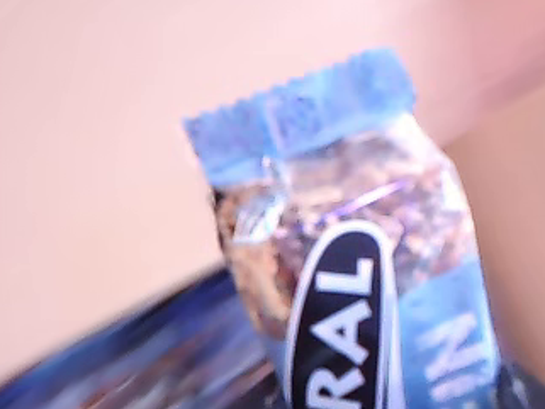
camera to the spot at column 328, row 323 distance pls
Approx. 4.3 inches.
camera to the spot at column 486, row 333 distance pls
Approx. 4.6 inches.
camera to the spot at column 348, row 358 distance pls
Approx. 4.4 inches.
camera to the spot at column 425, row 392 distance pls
Approx. 4.4 inches.
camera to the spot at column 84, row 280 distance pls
Approx. 11.1 inches.
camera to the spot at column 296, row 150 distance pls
Approx. 4.5 inches.
